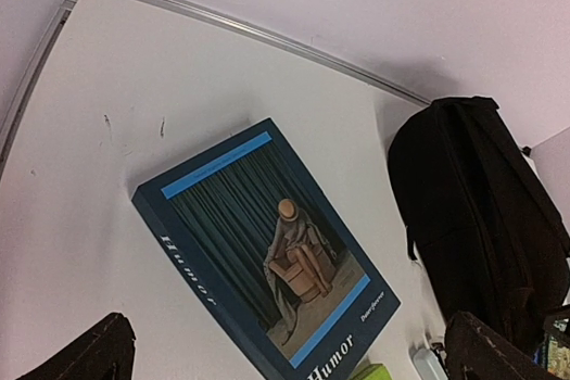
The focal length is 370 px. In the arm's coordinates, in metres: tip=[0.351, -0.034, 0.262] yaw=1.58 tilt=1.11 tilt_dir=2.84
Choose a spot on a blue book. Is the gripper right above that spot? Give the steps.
Blue book: pixel (265, 264)
Spot straight below the gripper: (145, 344)
Offset right in the image ≈ 0.096 m
Offset up in the image ≈ 0.084 m
Image right, in the arm's axes = (cos(yaw), sin(yaw)) = (cos(1.58), sin(1.58)) = (-0.009, 1.000)
Image up, in the arm's axes = (-sin(yaw), cos(yaw)) = (-1.000, -0.009)
Move = offset right × image right + offset up × image up = 0.096 × (-0.009, 1.000) + 0.084 × (-1.000, -0.009) = (-0.085, 0.095) m
Target = tip + move = (0.351, -0.034) + (-0.085, 0.095) = (0.266, 0.061) m
Length of the move = √((-0.085)² + 0.095²) = 0.127 m
Lined up (within 0.02 m)? 0.127 ≥ 0.02, so no
